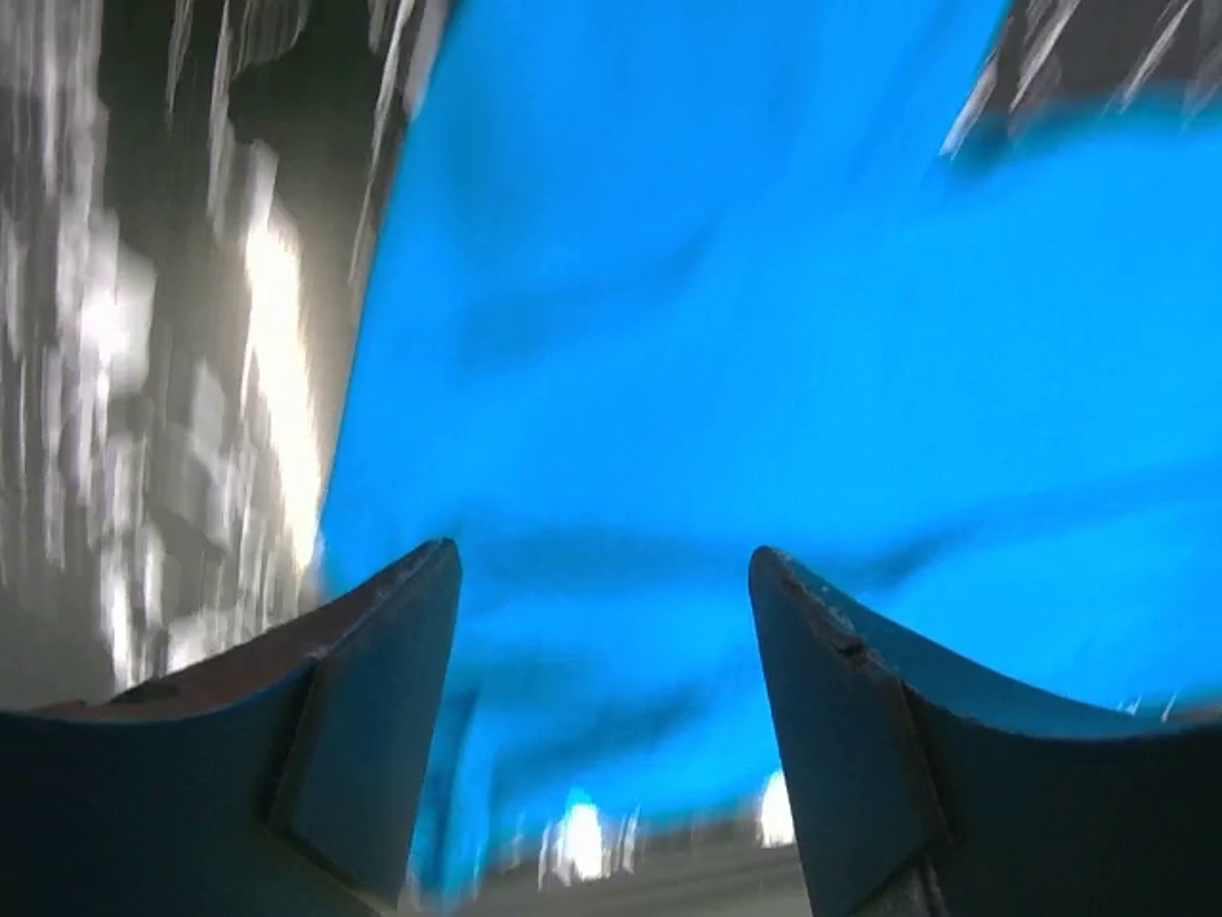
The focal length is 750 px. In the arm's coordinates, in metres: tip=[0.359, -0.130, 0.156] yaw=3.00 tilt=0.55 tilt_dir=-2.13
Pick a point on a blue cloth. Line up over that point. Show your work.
Blue cloth: at (697, 314)
Going straight down, the gripper lands at: (520, 388)
Offset right in the image: about 0.066 m
Offset up in the image: about 0.026 m
Image right, in the arm's axes = (cos(yaw), sin(yaw)) = (cos(3.00), sin(3.00)) = (-0.990, 0.141)
Image up, in the arm's axes = (-sin(yaw), cos(yaw)) = (-0.141, -0.990)
Move = offset right * image right + offset up * image up = 0.066 * (-0.990, 0.141) + 0.026 * (-0.141, -0.990) = (-0.069, -0.016) m
Goal = tip + move = (0.359, -0.130) + (-0.069, -0.016) = (0.290, -0.146) m
Length of the move = sqrt((-0.069)^2 + (-0.016)^2) = 0.071 m
Lined up before moving (within 0.02 m)? 0.071 >= 0.02, so no
